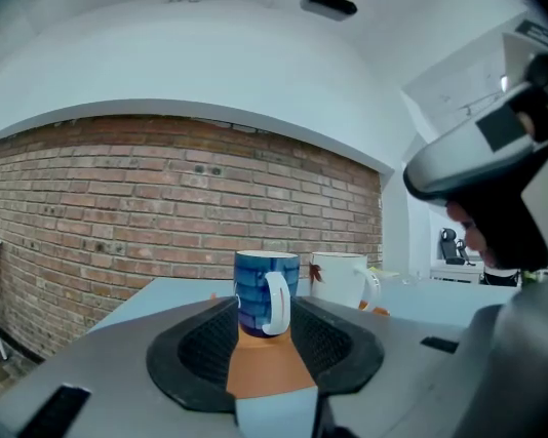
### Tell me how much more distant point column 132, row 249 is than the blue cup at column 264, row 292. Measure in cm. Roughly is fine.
30 cm

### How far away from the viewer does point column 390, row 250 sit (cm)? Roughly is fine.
84 cm

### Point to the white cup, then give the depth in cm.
column 340, row 279, 17 cm

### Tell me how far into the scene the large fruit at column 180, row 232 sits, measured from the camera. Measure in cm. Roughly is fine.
I'd need a view that shows the large fruit, and this one doesn't.

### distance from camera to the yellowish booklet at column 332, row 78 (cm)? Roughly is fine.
I can't see the yellowish booklet here.

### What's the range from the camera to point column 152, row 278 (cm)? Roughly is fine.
45 cm

